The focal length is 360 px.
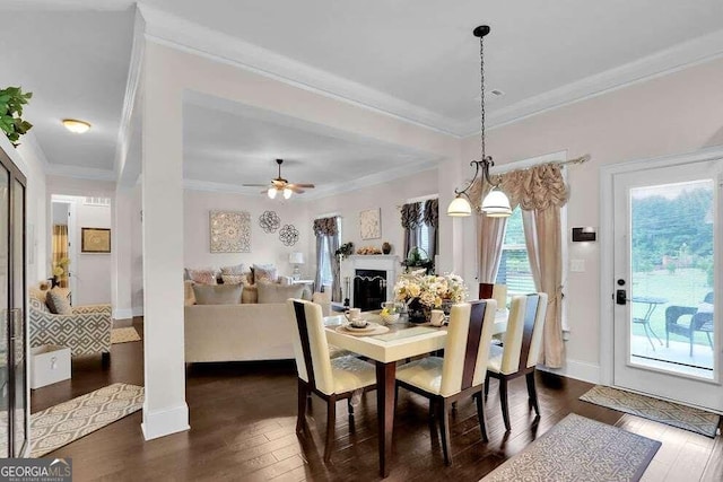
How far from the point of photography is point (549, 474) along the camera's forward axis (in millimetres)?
2184

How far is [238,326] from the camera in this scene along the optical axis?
4090 millimetres

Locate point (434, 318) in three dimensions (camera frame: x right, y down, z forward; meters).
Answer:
(0.56, 0.60, 2.79)

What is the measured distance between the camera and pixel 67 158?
6.32 metres

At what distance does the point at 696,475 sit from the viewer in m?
2.18

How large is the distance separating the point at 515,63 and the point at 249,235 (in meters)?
7.08

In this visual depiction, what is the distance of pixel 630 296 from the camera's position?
3.46 metres

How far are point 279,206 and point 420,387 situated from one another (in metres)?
7.57

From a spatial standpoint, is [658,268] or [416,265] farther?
[416,265]

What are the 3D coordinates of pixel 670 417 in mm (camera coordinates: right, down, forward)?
(2467, 1407, 2912)

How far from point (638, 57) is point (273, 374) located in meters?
4.73

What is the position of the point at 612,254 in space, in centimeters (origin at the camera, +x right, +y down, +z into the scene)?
(245, 13, 355)

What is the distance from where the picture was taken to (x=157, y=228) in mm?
2648

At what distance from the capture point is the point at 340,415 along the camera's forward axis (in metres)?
2.98

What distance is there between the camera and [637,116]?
11.3 feet

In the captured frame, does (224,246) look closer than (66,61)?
No

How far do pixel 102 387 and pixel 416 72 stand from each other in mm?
4351

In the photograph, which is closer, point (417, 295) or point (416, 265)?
point (417, 295)

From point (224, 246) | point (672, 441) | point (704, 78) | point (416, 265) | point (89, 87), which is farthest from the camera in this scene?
point (224, 246)

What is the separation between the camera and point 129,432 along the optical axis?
2695mm

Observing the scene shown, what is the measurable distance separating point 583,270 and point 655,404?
1.29 meters

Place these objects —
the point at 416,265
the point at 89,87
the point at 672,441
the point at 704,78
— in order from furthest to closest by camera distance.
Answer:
1. the point at 416,265
2. the point at 89,87
3. the point at 704,78
4. the point at 672,441

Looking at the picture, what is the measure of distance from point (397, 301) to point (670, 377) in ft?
8.28
